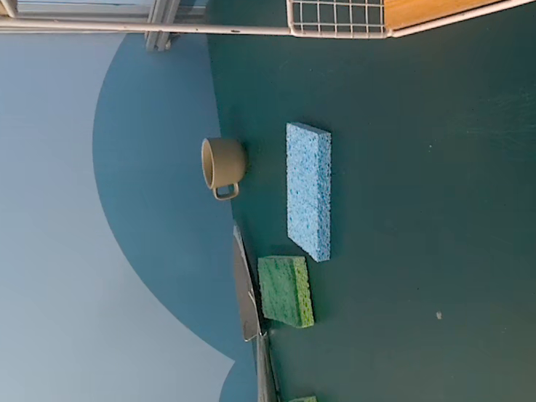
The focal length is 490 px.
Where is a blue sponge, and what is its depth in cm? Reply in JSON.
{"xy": [306, 140], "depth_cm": 47.9}
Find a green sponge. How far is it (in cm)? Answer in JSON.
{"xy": [286, 304], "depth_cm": 55.4}
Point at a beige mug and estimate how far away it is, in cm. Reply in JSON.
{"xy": [224, 155], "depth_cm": 68.3}
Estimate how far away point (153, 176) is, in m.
0.820
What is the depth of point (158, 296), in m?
0.796
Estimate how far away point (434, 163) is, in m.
0.328
